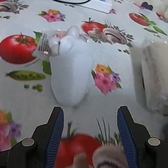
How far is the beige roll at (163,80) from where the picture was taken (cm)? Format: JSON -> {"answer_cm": 20.6}
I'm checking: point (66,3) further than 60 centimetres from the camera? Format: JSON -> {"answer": false}
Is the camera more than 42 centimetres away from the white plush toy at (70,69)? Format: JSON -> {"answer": false}
